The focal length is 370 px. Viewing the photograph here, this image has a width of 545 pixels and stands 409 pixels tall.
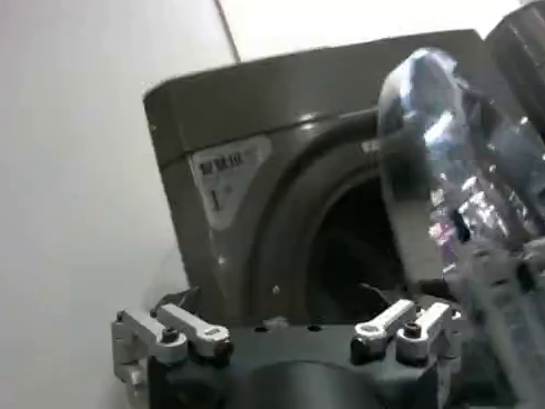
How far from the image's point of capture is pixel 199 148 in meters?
0.535

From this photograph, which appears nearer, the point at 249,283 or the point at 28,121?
the point at 249,283

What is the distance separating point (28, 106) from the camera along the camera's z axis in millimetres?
1392

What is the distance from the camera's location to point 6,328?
112.0 cm

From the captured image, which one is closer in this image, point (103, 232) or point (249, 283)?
point (249, 283)

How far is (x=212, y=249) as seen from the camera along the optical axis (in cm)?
49.3

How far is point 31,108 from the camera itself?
4.564ft

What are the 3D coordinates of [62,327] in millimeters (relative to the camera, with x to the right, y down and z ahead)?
(-680, 397, 1159)

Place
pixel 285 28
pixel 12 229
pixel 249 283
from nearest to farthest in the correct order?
pixel 249 283 → pixel 12 229 → pixel 285 28

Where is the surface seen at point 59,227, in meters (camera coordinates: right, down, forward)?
(-0.751, 0.080, 1.263)

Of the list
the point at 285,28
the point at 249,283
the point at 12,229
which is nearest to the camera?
the point at 249,283

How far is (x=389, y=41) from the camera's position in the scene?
0.686 meters

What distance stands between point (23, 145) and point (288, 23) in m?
1.416

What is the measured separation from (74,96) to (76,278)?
2.445 ft

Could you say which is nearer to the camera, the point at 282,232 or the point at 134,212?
the point at 282,232

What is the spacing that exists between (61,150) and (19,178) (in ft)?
0.572

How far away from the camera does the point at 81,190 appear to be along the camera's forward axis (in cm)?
132.8

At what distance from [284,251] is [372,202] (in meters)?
0.164

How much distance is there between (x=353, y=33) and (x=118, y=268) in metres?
1.750

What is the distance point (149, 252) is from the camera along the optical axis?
131.2cm

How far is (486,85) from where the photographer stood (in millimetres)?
711

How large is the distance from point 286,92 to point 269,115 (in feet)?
0.183

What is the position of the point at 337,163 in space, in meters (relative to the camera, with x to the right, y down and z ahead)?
(0.102, -0.063, 0.575)
